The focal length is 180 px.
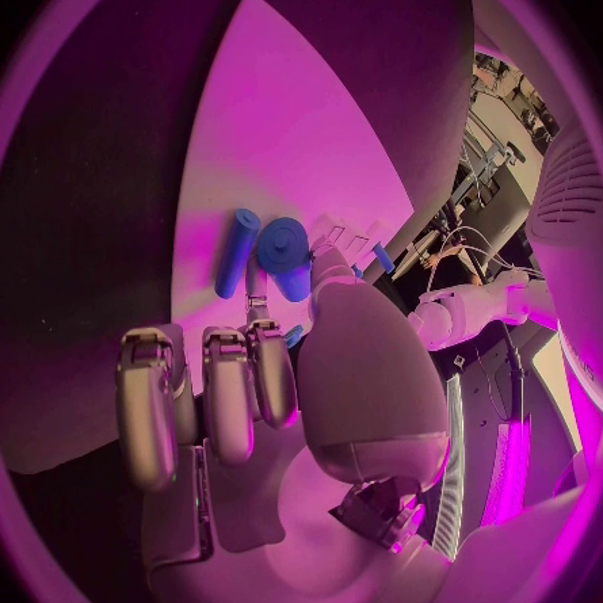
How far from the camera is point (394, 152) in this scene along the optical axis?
13.8cm

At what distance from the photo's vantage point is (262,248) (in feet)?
0.379

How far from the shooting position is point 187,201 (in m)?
0.066

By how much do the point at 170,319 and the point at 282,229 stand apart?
98 millimetres

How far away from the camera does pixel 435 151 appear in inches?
7.35

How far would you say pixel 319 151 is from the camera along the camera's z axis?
0.301ft

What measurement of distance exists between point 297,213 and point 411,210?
0.284 metres

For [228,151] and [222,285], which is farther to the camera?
[222,285]

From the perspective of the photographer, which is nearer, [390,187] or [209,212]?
[209,212]

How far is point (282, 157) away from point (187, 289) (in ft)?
0.281

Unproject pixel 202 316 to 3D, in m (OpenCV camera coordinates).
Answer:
(-0.081, 0.009, 0.135)

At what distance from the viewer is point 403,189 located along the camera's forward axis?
20.2 centimetres

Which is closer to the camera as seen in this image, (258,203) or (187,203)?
(187,203)

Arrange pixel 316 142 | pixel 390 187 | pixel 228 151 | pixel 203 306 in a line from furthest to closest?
1. pixel 390 187
2. pixel 203 306
3. pixel 316 142
4. pixel 228 151

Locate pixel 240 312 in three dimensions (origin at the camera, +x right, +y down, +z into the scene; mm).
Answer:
(-60, 8, 172)

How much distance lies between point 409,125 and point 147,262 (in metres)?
0.219

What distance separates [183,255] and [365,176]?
14.4cm

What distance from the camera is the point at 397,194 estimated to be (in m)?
0.203

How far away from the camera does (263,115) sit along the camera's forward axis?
2.37 inches

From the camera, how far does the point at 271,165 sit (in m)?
0.082

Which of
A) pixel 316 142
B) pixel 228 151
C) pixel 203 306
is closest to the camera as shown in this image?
pixel 228 151

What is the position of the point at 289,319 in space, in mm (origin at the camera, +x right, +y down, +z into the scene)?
(-19, 22, 288)

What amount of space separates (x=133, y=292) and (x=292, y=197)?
10.8 cm
